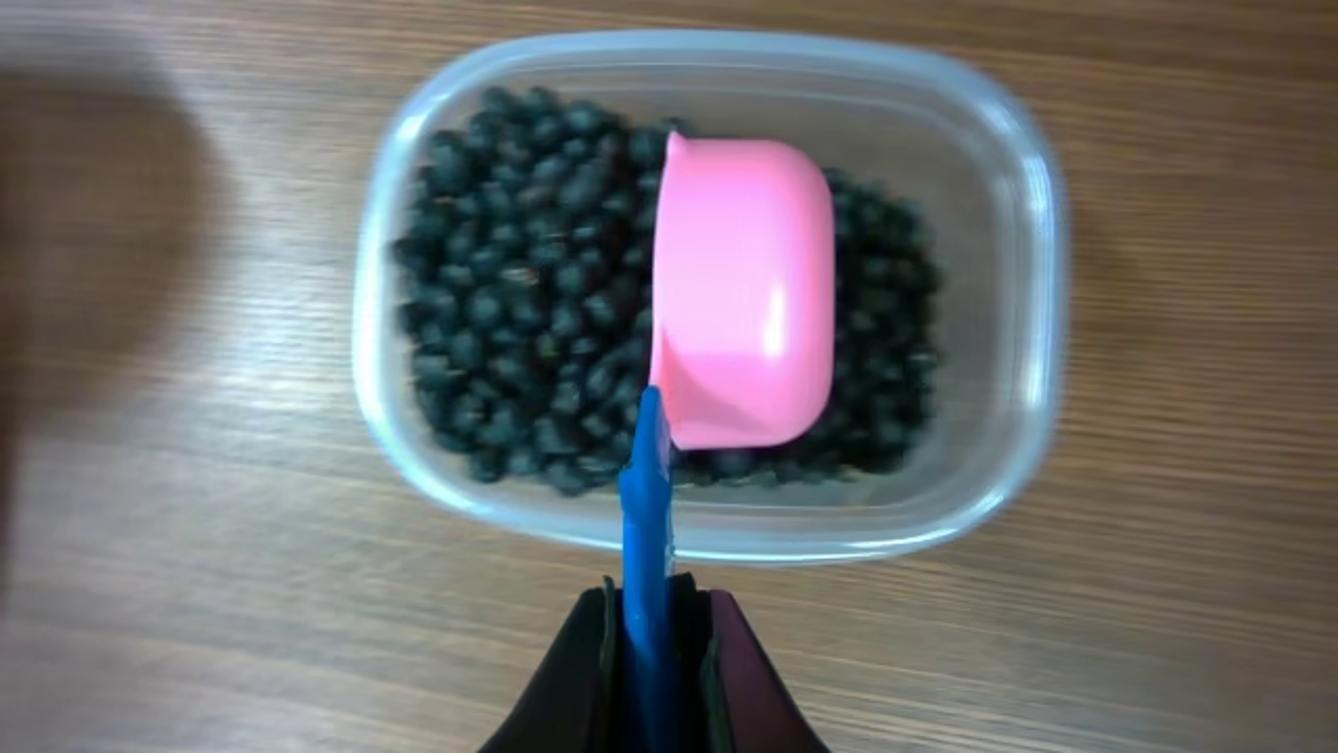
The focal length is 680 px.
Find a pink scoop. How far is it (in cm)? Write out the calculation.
Location: (745, 243)
Edges: (740, 445), (746, 140)
Span in the image = sqrt((746 - 740)^2 + (445 - 140)^2) = 305 px
True span: about 6.3 cm
Depth = focal length * true span / span in the image = 680 * 6.3 / 305 = 14.0 cm
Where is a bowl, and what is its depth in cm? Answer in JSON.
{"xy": [893, 116], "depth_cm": 16.5}
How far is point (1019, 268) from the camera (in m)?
0.153
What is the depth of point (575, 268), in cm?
16.1
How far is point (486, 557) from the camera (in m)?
0.226
